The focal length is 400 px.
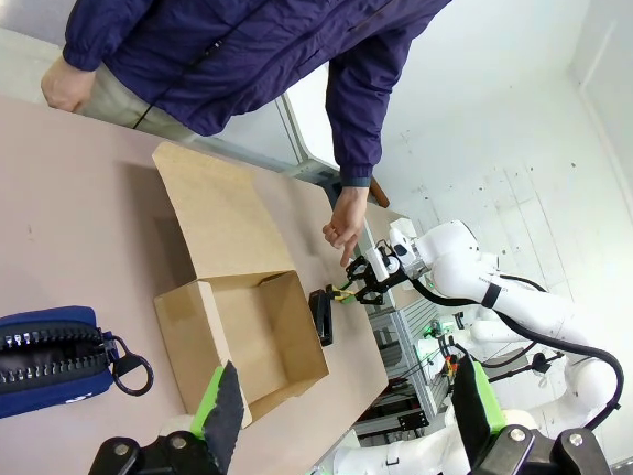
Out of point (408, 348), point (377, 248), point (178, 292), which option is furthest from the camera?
point (408, 348)

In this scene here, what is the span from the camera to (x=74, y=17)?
387 mm

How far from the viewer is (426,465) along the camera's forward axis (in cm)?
80.2

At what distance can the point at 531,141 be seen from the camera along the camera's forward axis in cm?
295.7

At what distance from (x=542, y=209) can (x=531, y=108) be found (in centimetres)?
87.2

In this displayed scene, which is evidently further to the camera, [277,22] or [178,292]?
[277,22]

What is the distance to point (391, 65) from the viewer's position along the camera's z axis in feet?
2.40

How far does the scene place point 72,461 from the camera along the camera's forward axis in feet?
0.97

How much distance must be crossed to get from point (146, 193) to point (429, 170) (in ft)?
10.18

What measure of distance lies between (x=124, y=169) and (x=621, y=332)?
11.916 ft

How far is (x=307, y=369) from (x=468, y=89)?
289.0 cm

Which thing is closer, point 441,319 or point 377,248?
point 377,248

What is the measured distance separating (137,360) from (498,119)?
3420mm

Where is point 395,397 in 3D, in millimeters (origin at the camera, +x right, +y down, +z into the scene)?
(455, 918, 2140)

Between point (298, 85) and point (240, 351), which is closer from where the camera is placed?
point (240, 351)

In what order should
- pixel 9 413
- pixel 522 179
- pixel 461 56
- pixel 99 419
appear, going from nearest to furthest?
pixel 9 413
pixel 99 419
pixel 461 56
pixel 522 179

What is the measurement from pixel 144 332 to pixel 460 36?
8.043 feet

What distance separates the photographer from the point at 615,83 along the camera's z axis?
2.27 m

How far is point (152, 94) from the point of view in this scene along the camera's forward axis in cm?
57.7

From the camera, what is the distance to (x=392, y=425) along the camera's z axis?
189.5 centimetres

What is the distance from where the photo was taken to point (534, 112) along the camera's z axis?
292.6 cm

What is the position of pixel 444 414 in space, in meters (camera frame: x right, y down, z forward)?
(0.667, 0.925, 1.870)

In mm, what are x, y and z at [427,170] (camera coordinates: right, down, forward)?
(964, -588, 3343)
